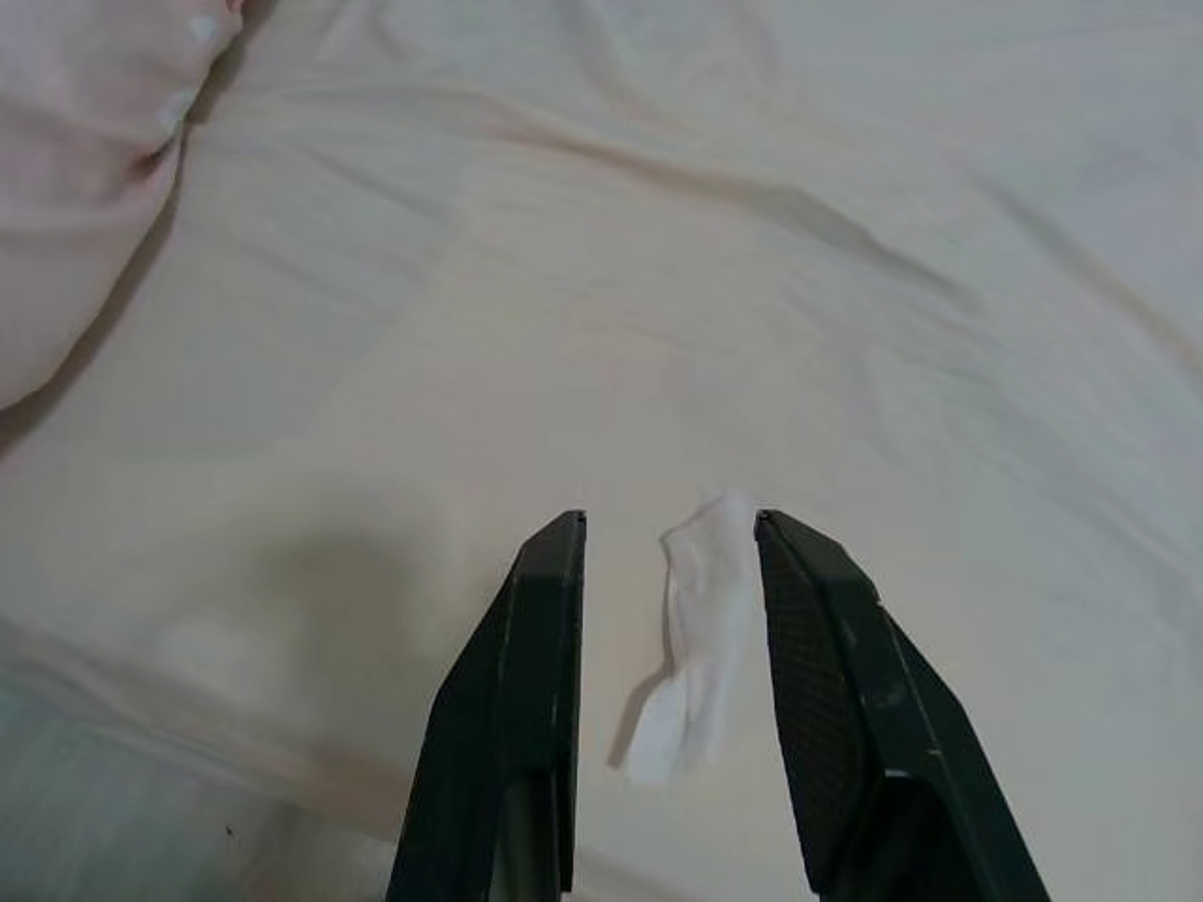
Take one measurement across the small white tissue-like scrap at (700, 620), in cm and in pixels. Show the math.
True span ≈ 12.3 cm
Endpoints: (672, 777), (723, 494)
Apparent span = √((723 - 672)² + (777 - 494)²) = 288 px
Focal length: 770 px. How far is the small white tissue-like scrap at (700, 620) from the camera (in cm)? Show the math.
Distance from the camera = focal length · true span / apparent span = 770 · 12.3 / 288 = 32.9 cm
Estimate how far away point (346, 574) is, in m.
0.332
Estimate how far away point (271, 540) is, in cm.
33.5
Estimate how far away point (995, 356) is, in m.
0.402
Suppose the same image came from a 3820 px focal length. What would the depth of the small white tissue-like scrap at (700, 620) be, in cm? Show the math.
Distance from the camera = focal length · true span / apparent span = 3820 · 12.3 / 288 = 163.1 cm
